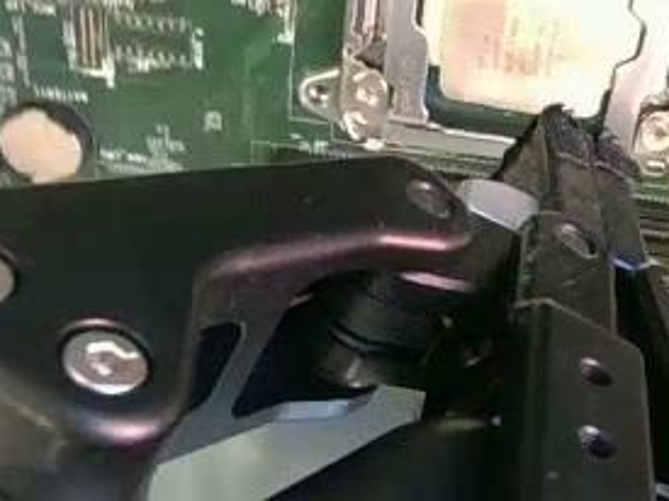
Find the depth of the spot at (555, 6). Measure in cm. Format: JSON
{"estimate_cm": 20.7}
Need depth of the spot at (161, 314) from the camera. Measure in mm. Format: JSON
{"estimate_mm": 79}
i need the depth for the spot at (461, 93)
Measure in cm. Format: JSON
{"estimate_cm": 22.2}
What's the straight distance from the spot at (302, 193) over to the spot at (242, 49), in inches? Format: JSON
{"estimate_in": 5.5}
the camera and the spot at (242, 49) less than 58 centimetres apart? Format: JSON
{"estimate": true}
